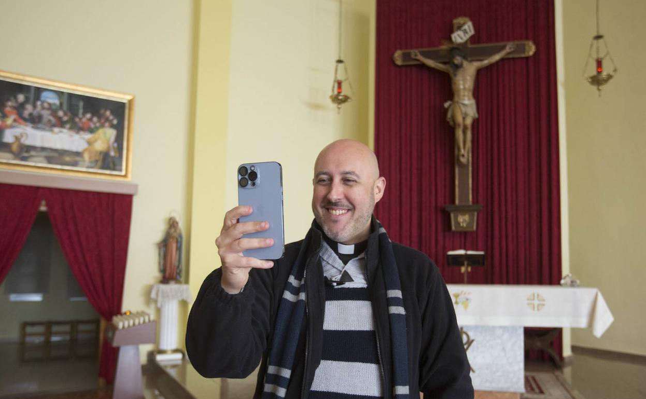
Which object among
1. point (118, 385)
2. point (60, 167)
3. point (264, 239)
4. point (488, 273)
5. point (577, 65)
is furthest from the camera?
point (577, 65)

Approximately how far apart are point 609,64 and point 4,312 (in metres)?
12.2

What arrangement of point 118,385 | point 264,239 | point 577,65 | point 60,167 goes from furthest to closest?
point 577,65
point 60,167
point 118,385
point 264,239

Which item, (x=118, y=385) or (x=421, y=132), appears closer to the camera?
(x=118, y=385)

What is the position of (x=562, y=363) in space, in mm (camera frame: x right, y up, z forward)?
(3368, -2308, 7400)

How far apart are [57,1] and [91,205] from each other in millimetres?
2700

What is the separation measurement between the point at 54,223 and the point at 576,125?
8.51m

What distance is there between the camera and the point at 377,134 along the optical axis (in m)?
8.46

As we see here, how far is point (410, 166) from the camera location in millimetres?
8344

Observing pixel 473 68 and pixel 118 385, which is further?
pixel 473 68

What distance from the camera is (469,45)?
794 centimetres

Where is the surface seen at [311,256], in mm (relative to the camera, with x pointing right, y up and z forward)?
(-39, -198, 1842)

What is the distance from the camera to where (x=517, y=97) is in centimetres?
807

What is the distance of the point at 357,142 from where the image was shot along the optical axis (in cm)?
200

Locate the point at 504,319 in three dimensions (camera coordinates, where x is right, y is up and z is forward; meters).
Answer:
(1.71, -1.12, 4.95)

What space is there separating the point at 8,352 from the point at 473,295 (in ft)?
26.3

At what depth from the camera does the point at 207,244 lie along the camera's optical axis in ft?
23.9

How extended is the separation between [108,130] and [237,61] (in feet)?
7.40

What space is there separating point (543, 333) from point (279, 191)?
7097mm

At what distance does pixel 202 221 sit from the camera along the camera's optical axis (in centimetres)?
727

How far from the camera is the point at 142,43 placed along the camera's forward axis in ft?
24.2

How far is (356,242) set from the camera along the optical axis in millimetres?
1994
